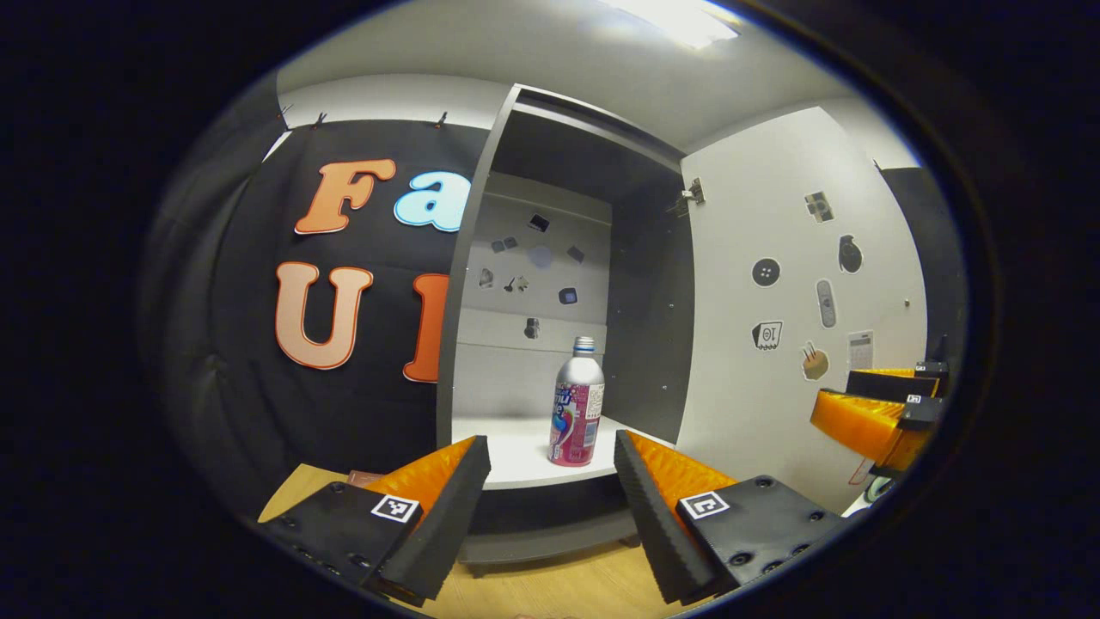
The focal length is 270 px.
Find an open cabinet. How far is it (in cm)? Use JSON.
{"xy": [481, 284], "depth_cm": 55.4}
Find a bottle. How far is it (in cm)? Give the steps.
Position in the image: (577, 404)
Endpoints: (553, 399), (602, 405)
Size in the image = √((602 - 553)² + (405 - 399)²) = 49 px
Real size ≈ 6.3 cm
Depth = focal length · real size / size in the image = 270 · 6.3 / 49 = 34.7 cm
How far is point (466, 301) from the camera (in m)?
0.538
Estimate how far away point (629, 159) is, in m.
0.421
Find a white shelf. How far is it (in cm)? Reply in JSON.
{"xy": [516, 456], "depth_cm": 33.3}
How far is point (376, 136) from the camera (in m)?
0.601
